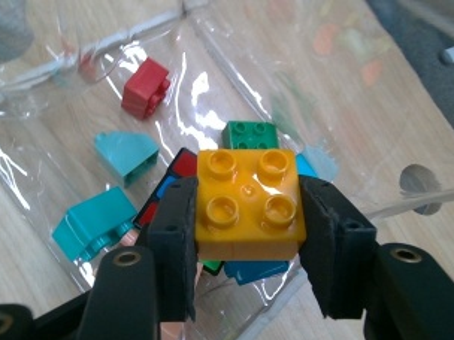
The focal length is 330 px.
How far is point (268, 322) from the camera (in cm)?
23.6
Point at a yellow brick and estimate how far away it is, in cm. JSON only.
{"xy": [247, 203], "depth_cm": 8.5}
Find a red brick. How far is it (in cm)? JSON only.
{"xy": [145, 88], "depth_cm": 22.5}
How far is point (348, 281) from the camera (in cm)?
6.8
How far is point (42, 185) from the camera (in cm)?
22.1
